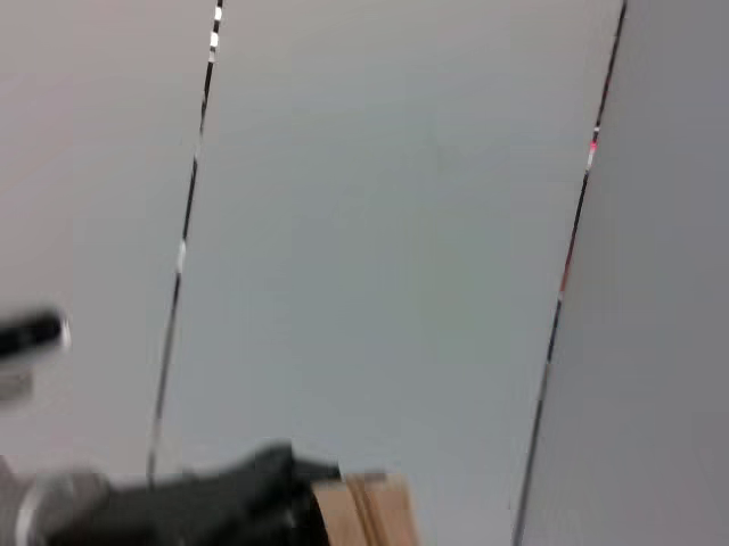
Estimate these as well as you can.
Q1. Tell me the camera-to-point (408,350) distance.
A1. Around 74.0 cm.

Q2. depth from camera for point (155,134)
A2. Around 66.1 cm.

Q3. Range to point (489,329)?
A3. Around 75.6 cm.

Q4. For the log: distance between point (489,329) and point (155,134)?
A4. Around 39.8 cm.

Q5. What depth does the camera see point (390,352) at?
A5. Around 73.7 cm.

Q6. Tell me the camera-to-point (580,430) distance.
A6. Around 69.9 cm.

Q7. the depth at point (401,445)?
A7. Around 75.3 cm.

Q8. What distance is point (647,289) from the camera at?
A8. Around 63.8 cm.

